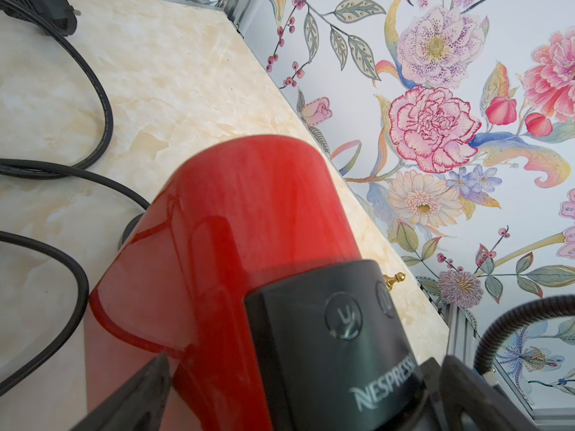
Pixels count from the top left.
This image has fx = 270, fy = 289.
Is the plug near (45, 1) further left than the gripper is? Yes
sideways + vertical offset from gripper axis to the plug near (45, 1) Left: 24.2 centimeters, up: 14.2 centimeters.
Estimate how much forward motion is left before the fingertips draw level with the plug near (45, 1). About 25.0 centimeters.
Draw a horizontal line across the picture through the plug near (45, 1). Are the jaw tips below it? Yes.
